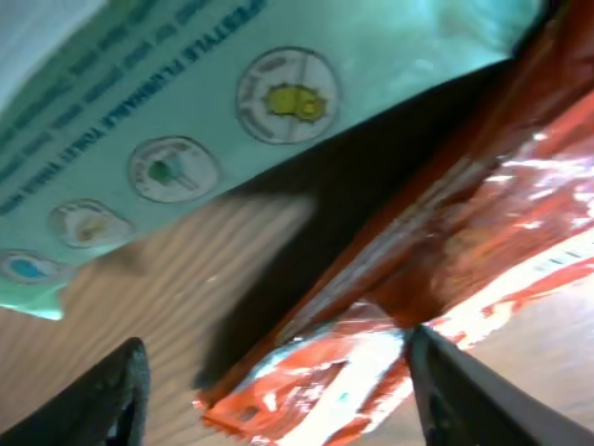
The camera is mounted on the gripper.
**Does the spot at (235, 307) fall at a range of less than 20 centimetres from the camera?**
yes

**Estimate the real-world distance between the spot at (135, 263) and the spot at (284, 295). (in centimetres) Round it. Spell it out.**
four centimetres

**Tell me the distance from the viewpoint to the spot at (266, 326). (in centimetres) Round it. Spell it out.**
twelve centimetres

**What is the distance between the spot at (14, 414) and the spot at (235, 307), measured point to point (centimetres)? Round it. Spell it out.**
thirteen centimetres

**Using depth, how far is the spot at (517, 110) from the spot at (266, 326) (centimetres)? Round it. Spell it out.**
eight centimetres

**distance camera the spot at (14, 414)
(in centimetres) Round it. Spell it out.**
seventeen centimetres

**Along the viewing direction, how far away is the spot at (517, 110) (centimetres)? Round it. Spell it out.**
seven centimetres

